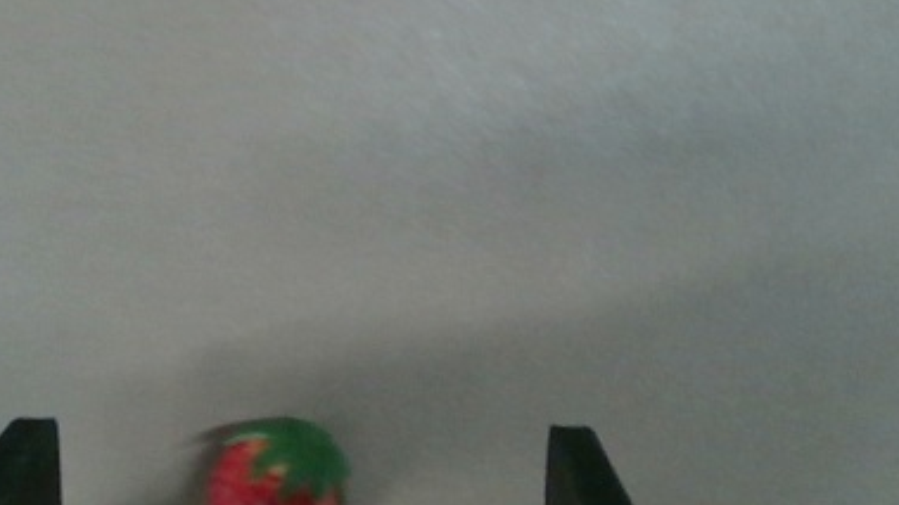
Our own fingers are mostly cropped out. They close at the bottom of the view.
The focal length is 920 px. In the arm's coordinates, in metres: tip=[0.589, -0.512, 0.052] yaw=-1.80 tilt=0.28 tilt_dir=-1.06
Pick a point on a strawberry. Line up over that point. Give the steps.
Strawberry: pixel (276, 499)
Where the gripper would land: (278, 441)
Offset right in the picture ≈ -0.002 m
Offset up in the picture ≈ -0.011 m
Picture right, in the arm's axes = (cos(yaw), sin(yaw)) = (cos(-1.80), sin(-1.80)) = (-0.227, -0.974)
Picture up, in the arm's axes = (-sin(yaw), cos(yaw)) = (0.974, -0.227)
Move = offset right · picture right + offset up · picture up = -0.002 · (-0.227, -0.974) + (-0.011) · (0.974, -0.227) = (-0.010, 0.004) m
Goal = tip + move = (0.589, -0.512) + (-0.010, 0.004) = (0.579, -0.508) m
Distance to move = √((-0.010)² + 0.004²) = 0.011 m
Lined up to begin with (within 0.02 m)? 0.011 < 0.02, so yes
